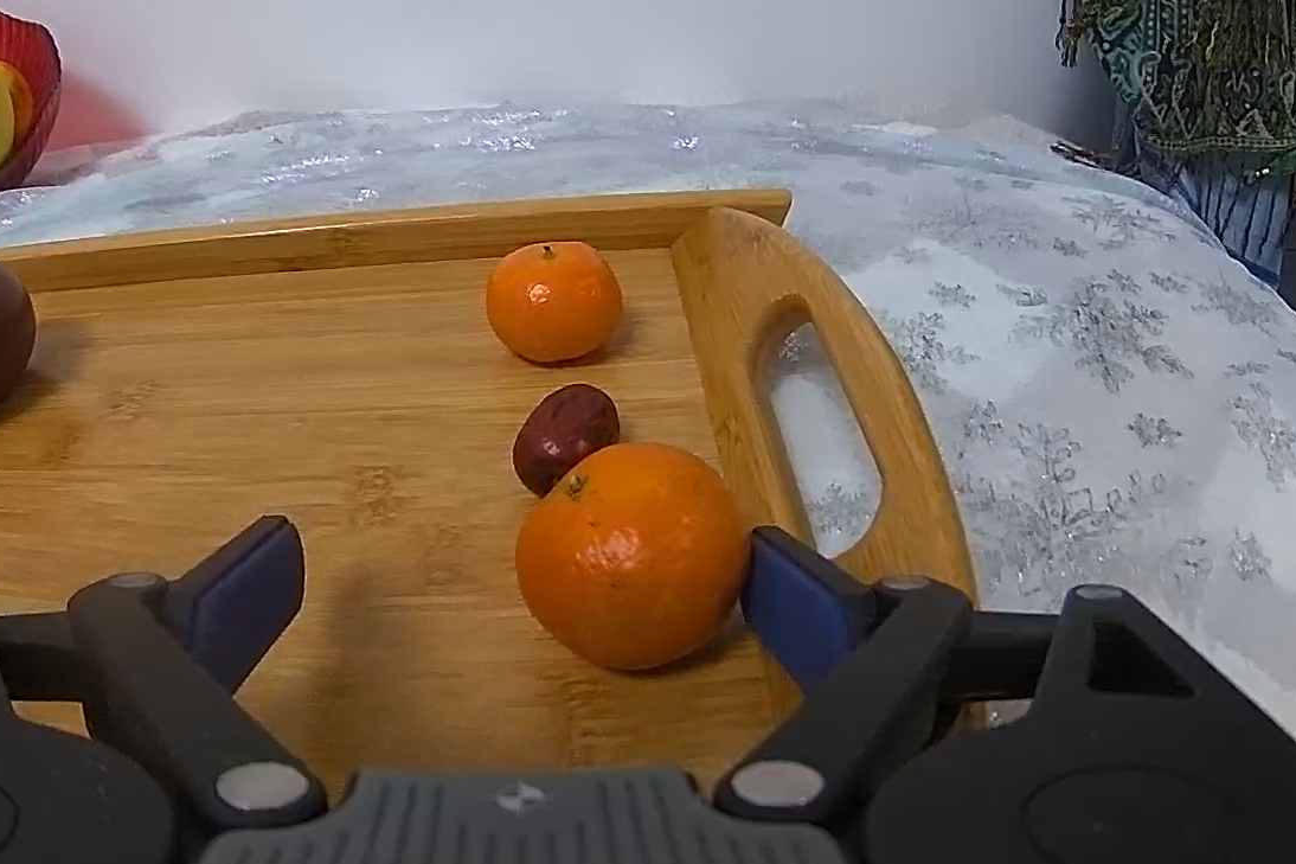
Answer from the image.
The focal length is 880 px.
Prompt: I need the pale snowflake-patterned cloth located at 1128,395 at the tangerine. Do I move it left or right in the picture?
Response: Left

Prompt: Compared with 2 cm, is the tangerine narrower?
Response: No

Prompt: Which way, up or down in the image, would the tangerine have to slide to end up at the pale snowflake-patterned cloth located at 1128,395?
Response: Up

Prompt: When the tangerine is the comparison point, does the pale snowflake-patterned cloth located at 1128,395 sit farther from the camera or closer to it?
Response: Farther

